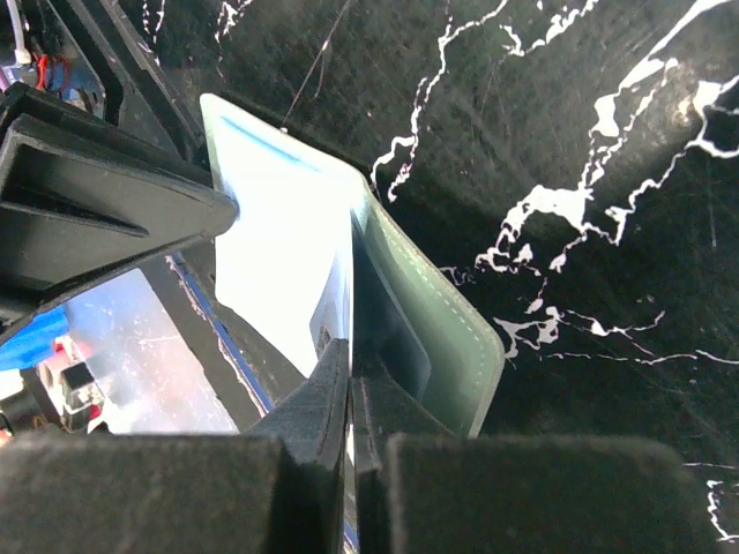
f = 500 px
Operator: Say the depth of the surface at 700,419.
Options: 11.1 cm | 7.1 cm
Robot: 11.1 cm
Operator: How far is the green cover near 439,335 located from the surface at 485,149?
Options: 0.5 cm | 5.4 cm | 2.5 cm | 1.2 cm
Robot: 5.4 cm
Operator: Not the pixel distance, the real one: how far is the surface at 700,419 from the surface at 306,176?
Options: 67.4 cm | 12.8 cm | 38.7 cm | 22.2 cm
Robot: 12.8 cm
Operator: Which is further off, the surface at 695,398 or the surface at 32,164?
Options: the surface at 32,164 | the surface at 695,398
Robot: the surface at 32,164
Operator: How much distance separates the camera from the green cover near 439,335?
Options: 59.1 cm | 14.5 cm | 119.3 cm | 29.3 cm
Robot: 14.5 cm
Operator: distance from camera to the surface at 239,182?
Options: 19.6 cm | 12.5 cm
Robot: 19.6 cm
